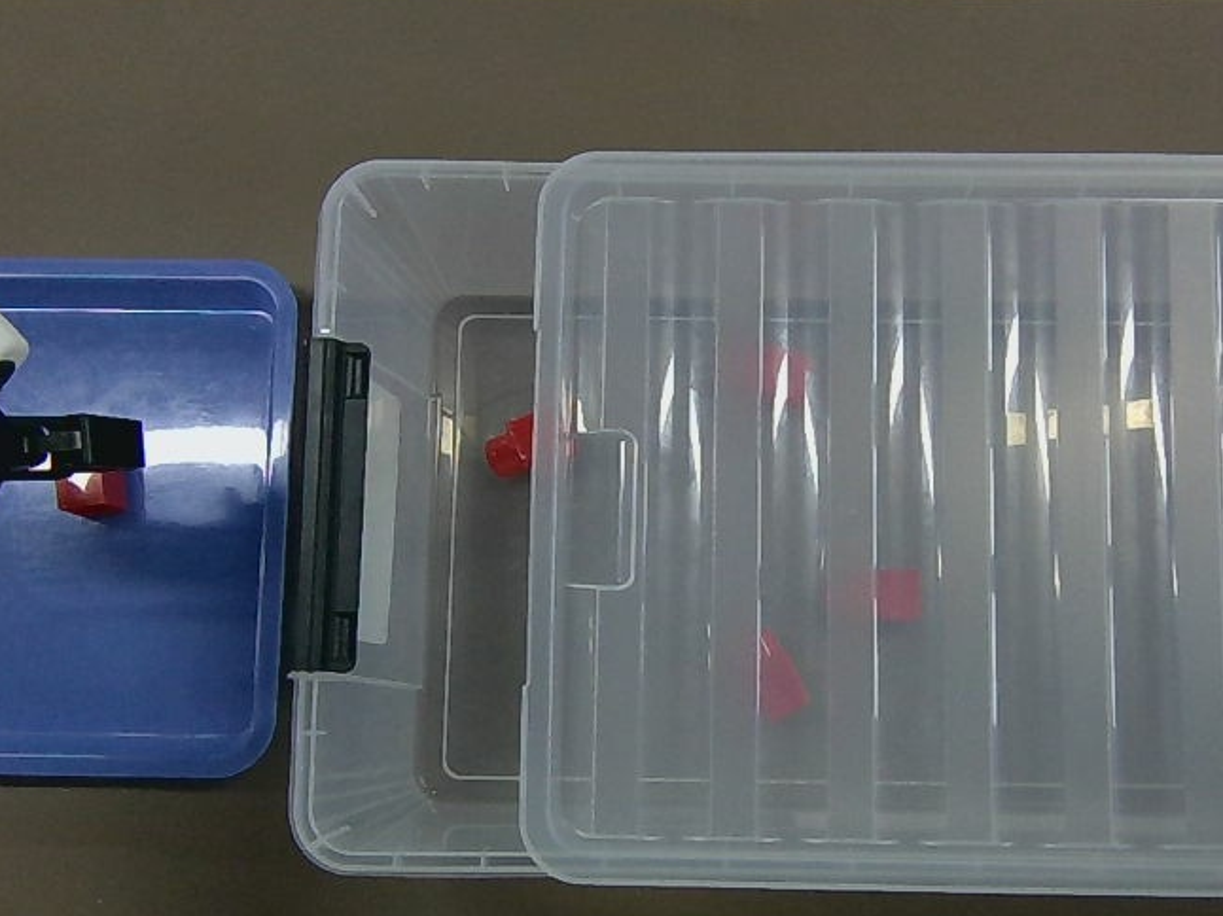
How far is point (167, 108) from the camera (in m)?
0.887
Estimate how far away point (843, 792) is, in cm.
66.8
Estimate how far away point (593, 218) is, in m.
0.704
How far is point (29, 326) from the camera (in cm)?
87.3
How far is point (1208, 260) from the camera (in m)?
0.696
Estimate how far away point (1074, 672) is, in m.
0.668
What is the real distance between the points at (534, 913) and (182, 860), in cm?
22.9
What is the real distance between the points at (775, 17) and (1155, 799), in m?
0.574
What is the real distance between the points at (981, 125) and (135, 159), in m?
0.579
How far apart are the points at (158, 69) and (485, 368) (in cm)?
30.8
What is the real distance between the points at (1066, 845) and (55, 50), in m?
0.835
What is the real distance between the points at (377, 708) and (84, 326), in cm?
32.8
